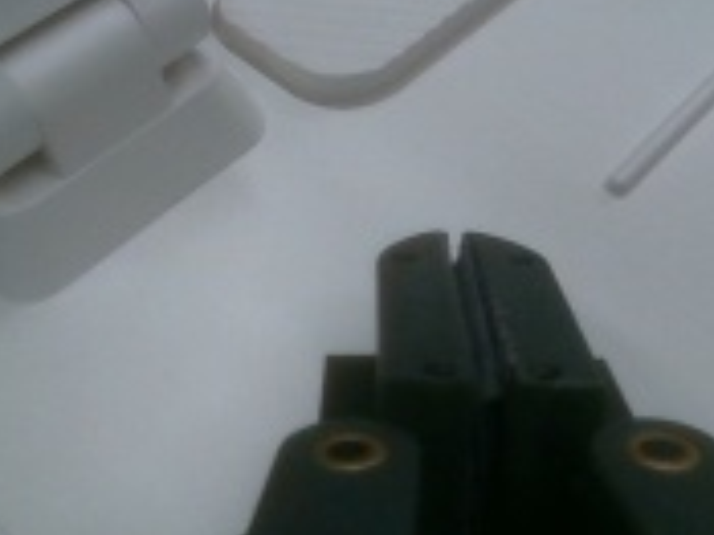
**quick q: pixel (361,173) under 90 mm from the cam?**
nope

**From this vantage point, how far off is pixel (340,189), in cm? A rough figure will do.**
13 cm

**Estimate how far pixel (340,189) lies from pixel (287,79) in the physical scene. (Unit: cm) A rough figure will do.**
2 cm

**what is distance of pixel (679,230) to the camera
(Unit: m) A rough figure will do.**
0.13 m

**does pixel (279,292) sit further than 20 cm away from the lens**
nope

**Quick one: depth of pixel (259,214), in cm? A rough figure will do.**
13 cm

